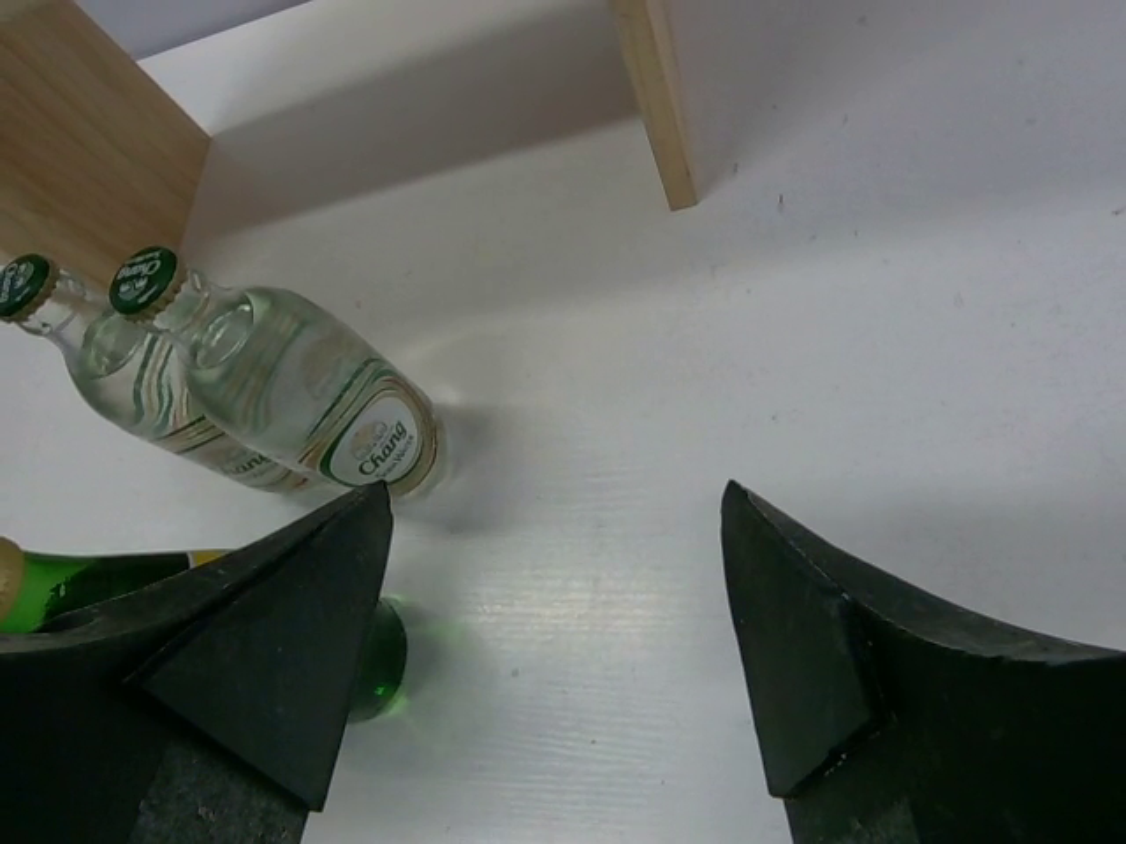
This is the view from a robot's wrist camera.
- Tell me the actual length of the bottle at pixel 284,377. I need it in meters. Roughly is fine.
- about 0.17 m
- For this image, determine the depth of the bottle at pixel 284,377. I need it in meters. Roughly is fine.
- about 0.27 m
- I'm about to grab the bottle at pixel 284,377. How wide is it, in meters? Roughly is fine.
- about 0.06 m
